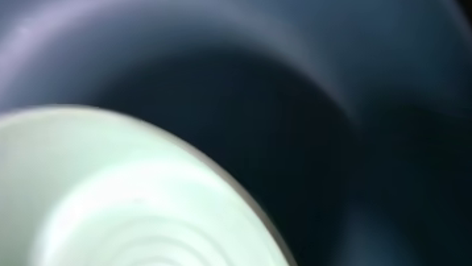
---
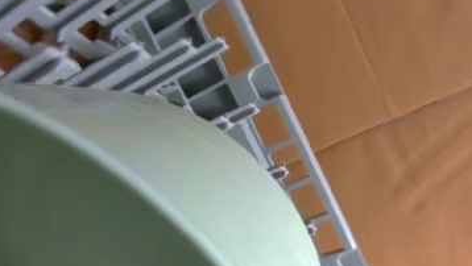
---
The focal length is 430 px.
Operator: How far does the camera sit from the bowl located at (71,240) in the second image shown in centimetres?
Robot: 12.9
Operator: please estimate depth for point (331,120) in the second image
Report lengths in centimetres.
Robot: 46.6
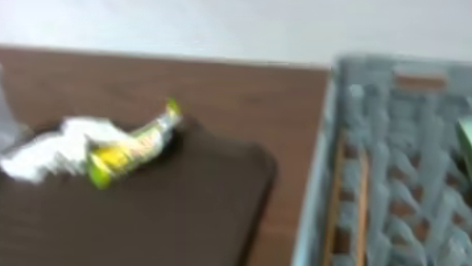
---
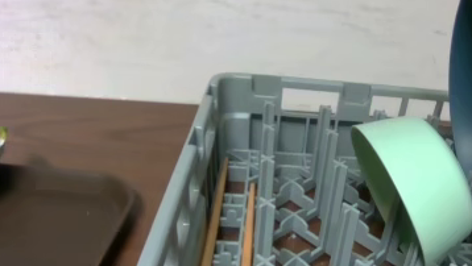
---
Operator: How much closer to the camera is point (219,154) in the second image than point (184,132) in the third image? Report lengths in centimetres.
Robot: 43.8
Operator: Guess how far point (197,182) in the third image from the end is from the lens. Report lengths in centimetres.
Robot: 8.0
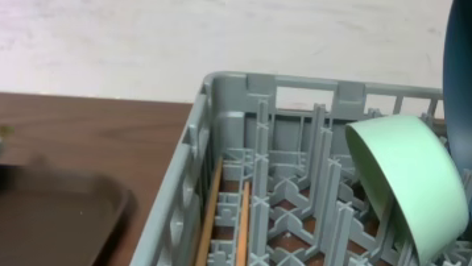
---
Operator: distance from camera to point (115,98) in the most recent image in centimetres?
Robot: 61.8
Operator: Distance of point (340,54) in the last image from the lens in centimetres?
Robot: 57.0
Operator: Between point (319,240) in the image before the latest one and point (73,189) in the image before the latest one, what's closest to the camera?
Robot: point (319,240) in the image before the latest one
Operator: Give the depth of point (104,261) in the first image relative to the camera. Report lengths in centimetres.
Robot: 13.5
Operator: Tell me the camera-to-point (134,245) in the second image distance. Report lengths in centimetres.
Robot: 12.2
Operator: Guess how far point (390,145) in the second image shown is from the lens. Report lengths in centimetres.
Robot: 44.8
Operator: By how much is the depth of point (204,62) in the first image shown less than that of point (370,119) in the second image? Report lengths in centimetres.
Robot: 31.6
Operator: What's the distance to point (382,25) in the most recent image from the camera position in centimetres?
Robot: 55.1
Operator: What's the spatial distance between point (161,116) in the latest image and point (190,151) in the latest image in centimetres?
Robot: 28.4
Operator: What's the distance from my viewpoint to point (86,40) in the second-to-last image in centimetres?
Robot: 58.9
